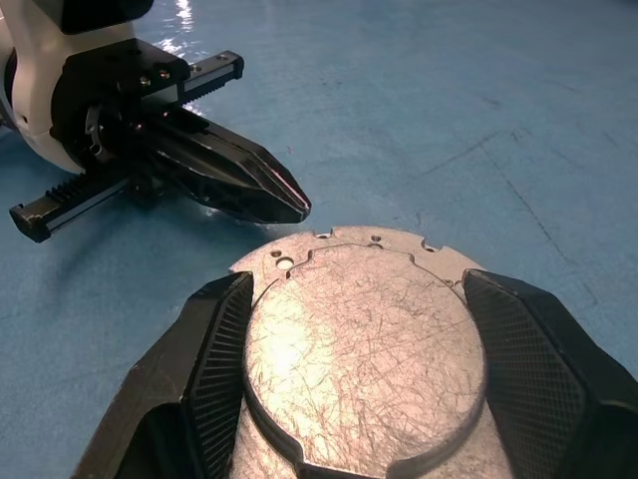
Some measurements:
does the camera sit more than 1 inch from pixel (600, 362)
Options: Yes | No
Yes
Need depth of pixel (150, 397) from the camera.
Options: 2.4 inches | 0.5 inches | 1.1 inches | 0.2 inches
2.4 inches
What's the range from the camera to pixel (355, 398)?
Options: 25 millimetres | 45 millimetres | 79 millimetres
79 millimetres
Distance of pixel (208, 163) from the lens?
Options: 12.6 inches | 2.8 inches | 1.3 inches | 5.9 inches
5.9 inches
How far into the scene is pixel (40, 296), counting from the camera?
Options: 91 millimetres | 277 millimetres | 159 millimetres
159 millimetres
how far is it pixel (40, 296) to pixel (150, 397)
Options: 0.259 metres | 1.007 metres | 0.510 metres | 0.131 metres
0.131 metres
